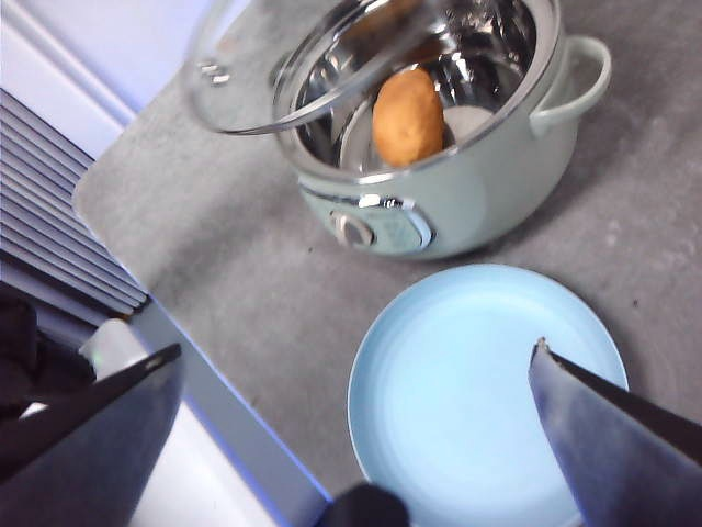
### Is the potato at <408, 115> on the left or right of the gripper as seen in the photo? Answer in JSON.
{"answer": "right"}

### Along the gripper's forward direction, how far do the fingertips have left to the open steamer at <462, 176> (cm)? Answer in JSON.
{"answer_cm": 22.8}

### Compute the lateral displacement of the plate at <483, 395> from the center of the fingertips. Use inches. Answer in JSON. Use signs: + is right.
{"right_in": 3.7}

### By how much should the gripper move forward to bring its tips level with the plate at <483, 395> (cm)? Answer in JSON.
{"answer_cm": 19.6}

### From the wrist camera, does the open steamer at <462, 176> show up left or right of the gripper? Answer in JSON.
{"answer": "right"}

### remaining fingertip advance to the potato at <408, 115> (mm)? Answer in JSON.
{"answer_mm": 305}

